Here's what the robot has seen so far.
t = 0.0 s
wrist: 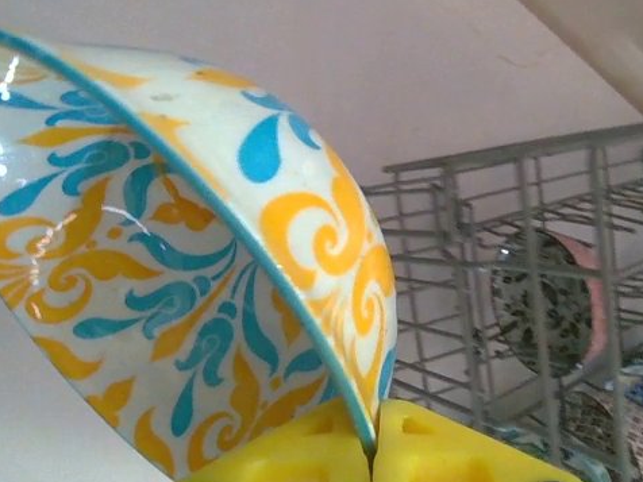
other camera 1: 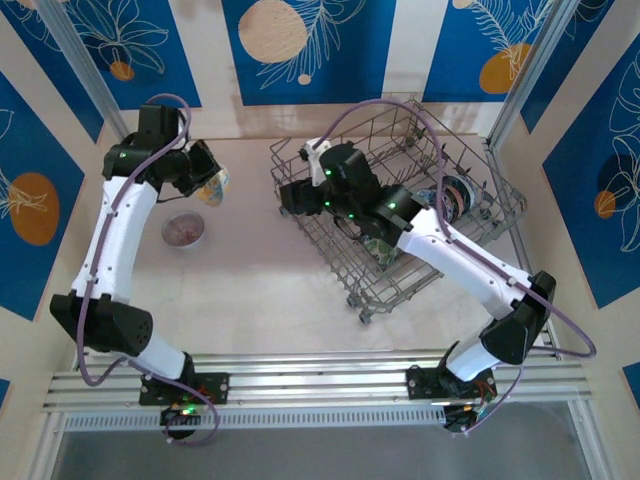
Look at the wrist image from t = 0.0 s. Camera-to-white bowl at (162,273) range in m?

0.153

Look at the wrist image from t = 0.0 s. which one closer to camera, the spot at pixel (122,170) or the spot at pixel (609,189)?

spot at pixel (122,170)

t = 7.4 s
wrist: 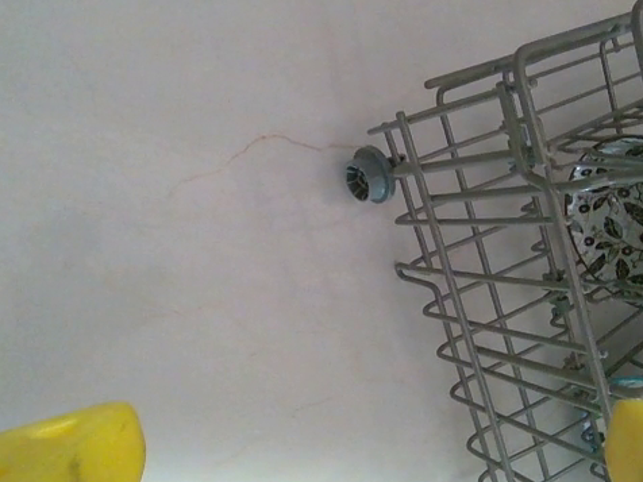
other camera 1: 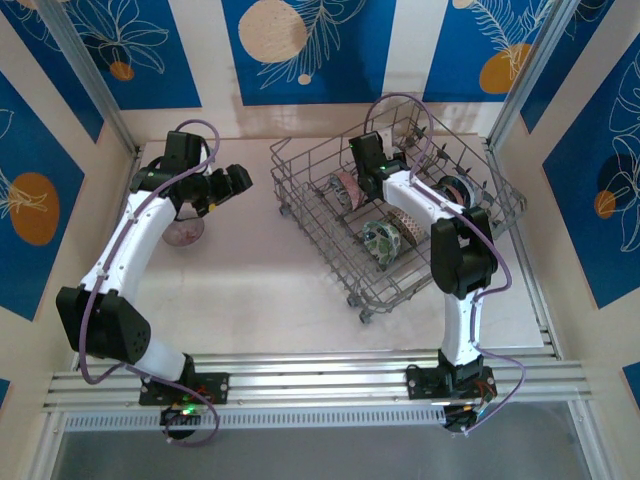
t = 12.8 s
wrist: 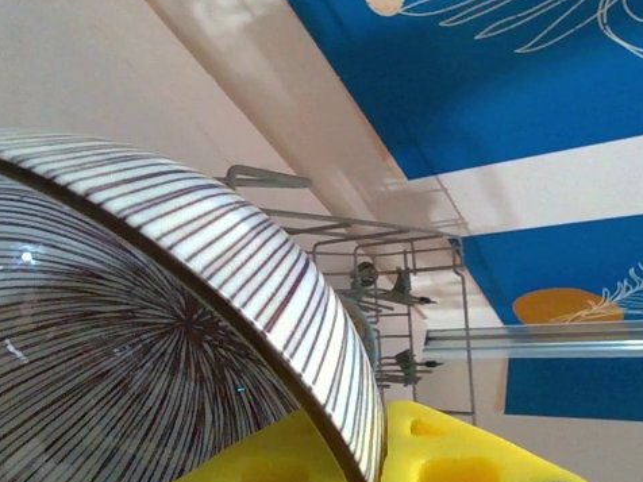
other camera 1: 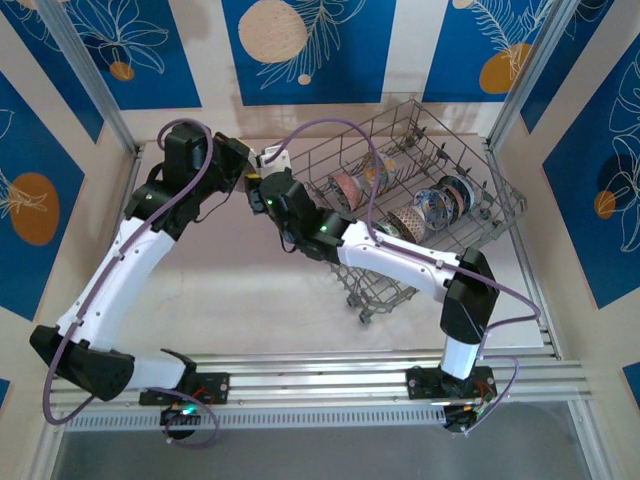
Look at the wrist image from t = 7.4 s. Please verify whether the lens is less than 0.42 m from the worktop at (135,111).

yep

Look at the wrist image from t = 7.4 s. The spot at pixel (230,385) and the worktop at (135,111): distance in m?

0.160

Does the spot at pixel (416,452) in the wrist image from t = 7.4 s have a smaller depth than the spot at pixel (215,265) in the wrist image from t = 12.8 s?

nope

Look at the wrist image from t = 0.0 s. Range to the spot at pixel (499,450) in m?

0.071

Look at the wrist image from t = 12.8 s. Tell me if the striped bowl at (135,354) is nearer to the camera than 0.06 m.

nope

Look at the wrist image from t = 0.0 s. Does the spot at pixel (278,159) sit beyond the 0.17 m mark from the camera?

nope

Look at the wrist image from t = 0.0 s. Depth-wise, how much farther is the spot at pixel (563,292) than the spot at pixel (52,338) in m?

0.288

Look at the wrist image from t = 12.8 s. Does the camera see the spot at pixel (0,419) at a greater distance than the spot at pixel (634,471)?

nope

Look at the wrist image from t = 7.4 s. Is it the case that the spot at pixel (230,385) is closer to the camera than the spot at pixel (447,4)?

yep

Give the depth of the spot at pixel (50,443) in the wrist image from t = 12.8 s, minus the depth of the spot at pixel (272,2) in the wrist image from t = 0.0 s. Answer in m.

-0.255

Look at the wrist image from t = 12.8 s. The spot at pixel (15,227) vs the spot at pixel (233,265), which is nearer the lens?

spot at pixel (233,265)

